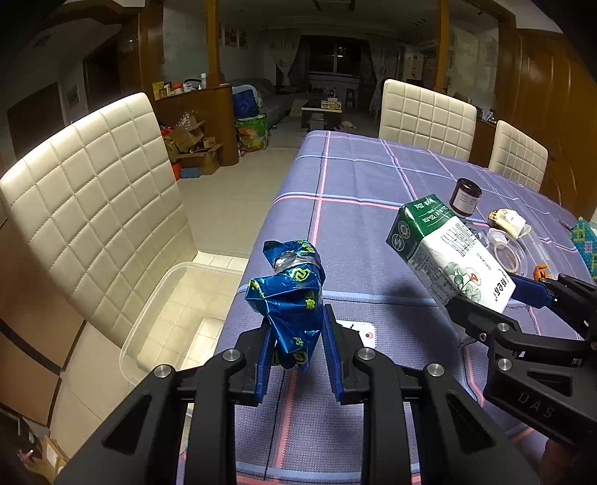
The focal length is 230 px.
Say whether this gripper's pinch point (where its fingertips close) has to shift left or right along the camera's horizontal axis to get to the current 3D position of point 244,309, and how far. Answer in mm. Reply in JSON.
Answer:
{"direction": "left", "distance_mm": 48}

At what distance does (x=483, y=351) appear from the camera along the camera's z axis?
6.04 inches

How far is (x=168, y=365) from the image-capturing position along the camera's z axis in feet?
0.218

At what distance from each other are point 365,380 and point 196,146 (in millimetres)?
2368

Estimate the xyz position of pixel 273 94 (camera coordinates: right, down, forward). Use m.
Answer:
(-0.573, -3.635, 4.299)

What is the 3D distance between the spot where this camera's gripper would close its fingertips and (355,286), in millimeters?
101

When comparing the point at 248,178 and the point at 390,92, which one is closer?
the point at 390,92

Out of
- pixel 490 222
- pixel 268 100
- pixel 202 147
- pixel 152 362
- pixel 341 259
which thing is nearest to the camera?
pixel 341 259

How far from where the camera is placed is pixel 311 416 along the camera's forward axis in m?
0.130

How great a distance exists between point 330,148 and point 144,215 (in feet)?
1.485

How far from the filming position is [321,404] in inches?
5.40

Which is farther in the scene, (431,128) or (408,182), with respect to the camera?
(431,128)

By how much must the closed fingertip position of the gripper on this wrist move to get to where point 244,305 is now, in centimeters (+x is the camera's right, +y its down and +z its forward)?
(-5.0, 1.3, 7.3)

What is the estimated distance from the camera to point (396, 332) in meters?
0.178

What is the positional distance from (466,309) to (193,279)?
18.40 inches

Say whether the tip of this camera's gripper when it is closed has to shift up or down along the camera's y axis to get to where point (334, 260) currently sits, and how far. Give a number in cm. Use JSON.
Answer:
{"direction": "up", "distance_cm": 2.7}

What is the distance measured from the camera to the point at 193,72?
5.876 ft

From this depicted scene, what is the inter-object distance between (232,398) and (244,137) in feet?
8.902

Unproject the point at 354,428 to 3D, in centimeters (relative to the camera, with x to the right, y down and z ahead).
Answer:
(3.9, 12.2, 12.2)

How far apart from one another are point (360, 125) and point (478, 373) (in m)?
4.300

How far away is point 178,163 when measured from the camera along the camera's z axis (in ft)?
6.416

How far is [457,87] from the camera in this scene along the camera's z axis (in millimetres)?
1510

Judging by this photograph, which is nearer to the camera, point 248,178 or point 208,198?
point 208,198

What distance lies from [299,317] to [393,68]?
5972mm

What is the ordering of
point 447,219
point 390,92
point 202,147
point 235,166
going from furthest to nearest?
point 235,166
point 202,147
point 390,92
point 447,219

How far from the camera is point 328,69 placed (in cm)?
447.7

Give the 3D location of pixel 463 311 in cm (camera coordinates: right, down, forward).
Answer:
(9.9, 3.5, 10.8)
